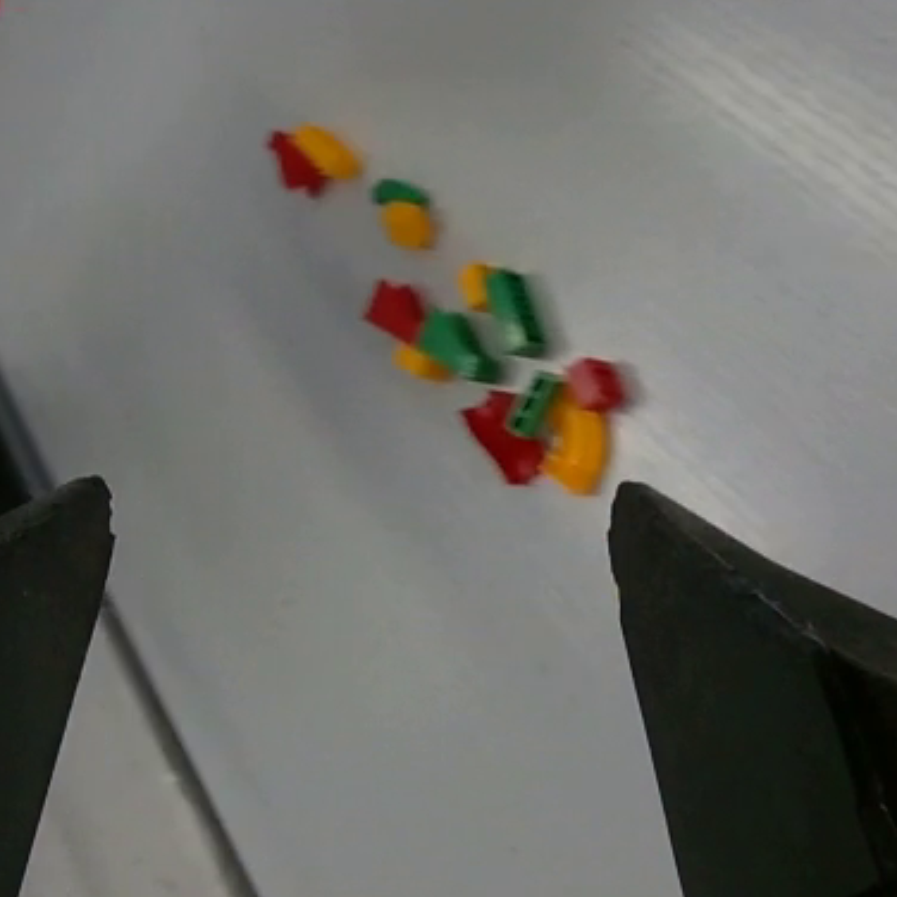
**Question:** If paint floods the photo upward from the bottom, does the red lego located at column 301, row 175 stay clear of it longer than the green brick located at column 528, row 413?
**Answer:** Yes.

**Question:** If you average the pixel positions of the red lego located at column 301, row 175 and the green brick located at column 528, row 413, is the result to the left or right of the green brick located at column 528, row 413?
**Answer:** Left.

**Question:** If this photo were rotated 90 degrees counterclockwise, would the red lego located at column 301, row 175 be below or above the green brick located at column 528, row 413?
**Answer:** Below.

**Question:** With scissors working up from the picture's bottom, which of the green brick located at column 528, row 413 or the red lego located at column 301, row 175 do they reach first?
**Answer:** The green brick.

